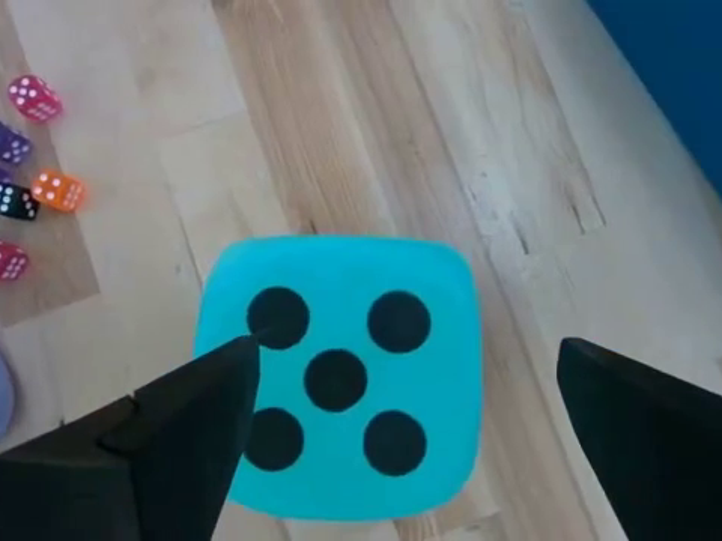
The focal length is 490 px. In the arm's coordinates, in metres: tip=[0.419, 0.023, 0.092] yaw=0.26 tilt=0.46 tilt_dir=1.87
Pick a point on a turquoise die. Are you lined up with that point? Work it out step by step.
Turquoise die: pixel (336, 377)
Going straight down, the gripper lands at: (405, 349)
Gap right in the picture ≈ -0.019 m
Gap up in the picture ≈ -0.007 m
Picture right, in the arm's axes = (cos(yaw), sin(yaw)) = (cos(0.26), sin(0.26)) = (0.966, 0.257)
Picture up, in the arm's axes = (-sin(yaw), cos(yaw)) = (-0.257, 0.966)
Move = gap right × picture right + gap up × picture up = -0.019 × (0.966, 0.257) + (-0.007) × (-0.257, 0.966) = (-0.017, -0.012) m
New position = tip + move = (0.419, 0.023) + (-0.017, -0.012) = (0.402, 0.011) m
Distance to move = √((-0.017)² + (-0.012)²) = 0.021 m
Lined up (within 0.02 m)? 0.021 ≥ 0.02, so no
